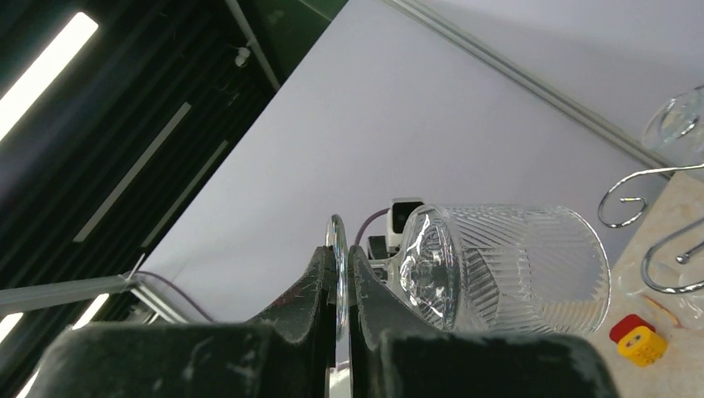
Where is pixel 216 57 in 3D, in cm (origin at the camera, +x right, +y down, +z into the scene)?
(-88.6, -93.6, 232.3)

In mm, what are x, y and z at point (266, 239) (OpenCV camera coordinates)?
(-219, 97, 924)

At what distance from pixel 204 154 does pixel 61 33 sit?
147.2 centimetres

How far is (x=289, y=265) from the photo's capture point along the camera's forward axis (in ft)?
2.99

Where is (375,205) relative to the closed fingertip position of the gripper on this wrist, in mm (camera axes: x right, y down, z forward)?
(63, -11, 768)

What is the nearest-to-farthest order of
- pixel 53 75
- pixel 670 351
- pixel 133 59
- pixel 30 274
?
pixel 670 351 → pixel 53 75 → pixel 133 59 → pixel 30 274

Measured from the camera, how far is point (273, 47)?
2.50 m

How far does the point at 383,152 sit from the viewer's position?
931 millimetres

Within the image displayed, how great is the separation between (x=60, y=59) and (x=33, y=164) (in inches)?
22.71

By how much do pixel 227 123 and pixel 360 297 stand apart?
3077 millimetres

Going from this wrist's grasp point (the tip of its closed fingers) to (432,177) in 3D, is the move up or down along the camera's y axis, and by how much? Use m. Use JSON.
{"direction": "up", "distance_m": 0.081}

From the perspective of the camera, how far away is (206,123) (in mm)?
2701

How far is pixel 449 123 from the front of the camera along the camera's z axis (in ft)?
3.05

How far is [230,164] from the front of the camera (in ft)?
3.13

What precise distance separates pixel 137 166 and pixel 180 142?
1.173 ft

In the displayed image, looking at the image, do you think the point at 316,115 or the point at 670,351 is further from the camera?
the point at 316,115

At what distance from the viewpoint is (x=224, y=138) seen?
3011 mm

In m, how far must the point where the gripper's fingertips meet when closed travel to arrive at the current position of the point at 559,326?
0.10

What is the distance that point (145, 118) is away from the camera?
84.12 inches

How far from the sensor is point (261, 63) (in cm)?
261.1

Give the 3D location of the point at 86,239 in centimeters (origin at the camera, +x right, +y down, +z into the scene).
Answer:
(-180.0, 25.7, 240.7)

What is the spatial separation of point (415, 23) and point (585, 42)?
41.7cm

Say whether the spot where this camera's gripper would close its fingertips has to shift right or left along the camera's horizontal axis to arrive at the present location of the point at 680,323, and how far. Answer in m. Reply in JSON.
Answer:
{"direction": "right", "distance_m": 0.541}

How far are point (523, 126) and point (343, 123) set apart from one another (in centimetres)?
46.6

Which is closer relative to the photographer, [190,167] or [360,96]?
[360,96]

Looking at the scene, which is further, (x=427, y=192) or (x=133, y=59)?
(x=133, y=59)

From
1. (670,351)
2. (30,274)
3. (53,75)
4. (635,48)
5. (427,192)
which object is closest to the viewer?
(670,351)
